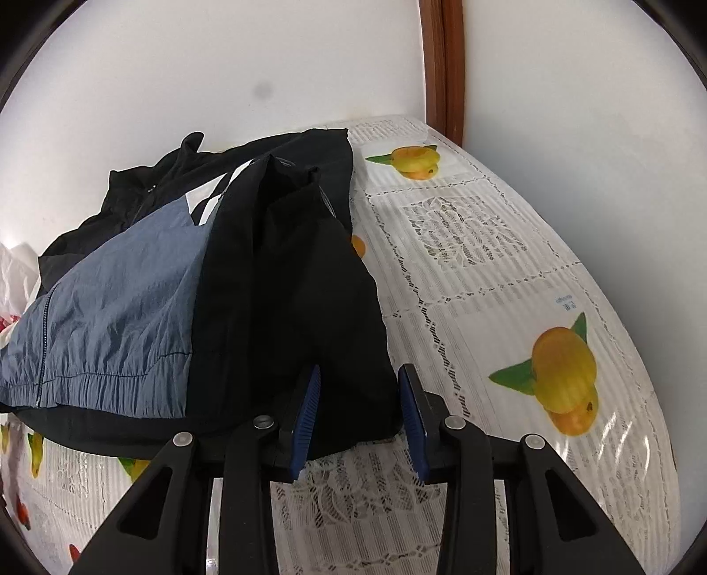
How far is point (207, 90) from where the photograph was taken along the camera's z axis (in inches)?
11.55

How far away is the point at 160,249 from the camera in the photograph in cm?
19.5

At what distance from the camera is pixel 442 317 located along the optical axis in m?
0.149

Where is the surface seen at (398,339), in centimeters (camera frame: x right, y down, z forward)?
(2.1, 2.2, 14.4)

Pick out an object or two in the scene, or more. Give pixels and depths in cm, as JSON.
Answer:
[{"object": "jacket", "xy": [221, 288], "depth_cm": 10.6}, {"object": "table", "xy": [508, 310], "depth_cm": 14.6}]

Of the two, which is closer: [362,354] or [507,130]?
[362,354]

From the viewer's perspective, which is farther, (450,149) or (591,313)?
(450,149)

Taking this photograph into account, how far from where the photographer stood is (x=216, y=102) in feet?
1.035

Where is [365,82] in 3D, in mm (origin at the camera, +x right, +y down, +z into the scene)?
(12, -362, 351)

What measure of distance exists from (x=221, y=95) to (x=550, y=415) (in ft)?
1.786

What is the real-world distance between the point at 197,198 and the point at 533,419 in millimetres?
342

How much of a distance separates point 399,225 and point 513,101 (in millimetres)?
259

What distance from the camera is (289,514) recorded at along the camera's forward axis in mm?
94

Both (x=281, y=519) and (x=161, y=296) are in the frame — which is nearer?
(x=281, y=519)

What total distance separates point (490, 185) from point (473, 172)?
0.026 meters

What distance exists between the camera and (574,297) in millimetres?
145

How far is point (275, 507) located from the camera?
0.097 metres

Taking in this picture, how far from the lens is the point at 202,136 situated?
35.3 cm
